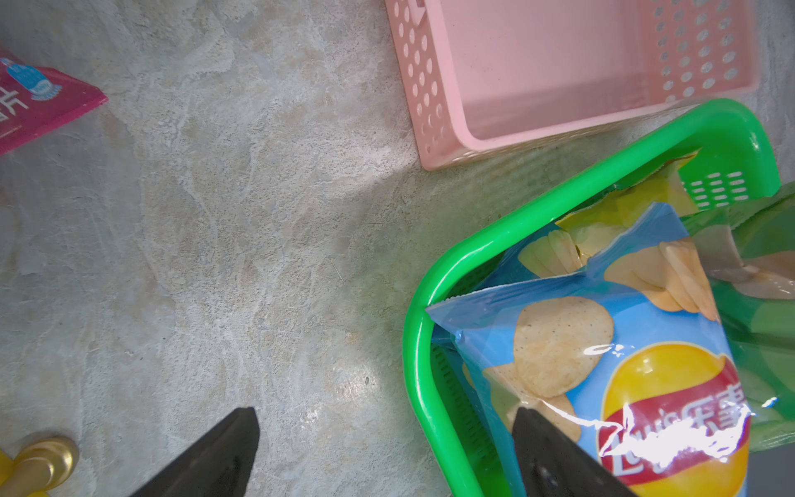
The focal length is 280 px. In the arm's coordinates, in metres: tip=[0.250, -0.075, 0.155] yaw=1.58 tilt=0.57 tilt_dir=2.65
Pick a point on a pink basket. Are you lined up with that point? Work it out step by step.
Pink basket: at (520, 73)
Spot straight below the gripper: (337, 326)
Offset right in the image ≈ 0.177 m
Offset up in the image ≈ 0.224 m
Image right, in the arm's axes = (cos(yaw), sin(yaw)) = (cos(1.58), sin(1.58)) = (-0.009, 1.000)
Image up, in the arm's axes = (-sin(yaw), cos(yaw)) = (-1.000, -0.009)
Move = offset right × image right + offset up × image up = 0.177 × (-0.009, 1.000) + 0.224 × (-1.000, -0.009) = (-0.226, 0.175) m
Target = tip + move = (0.250, -0.075) + (-0.226, 0.175) = (0.024, 0.100) m
Length of the move = √((-0.226)² + 0.175²) = 0.286 m
Lined up (within 0.02 m)? 0.286 ≥ 0.02, so no
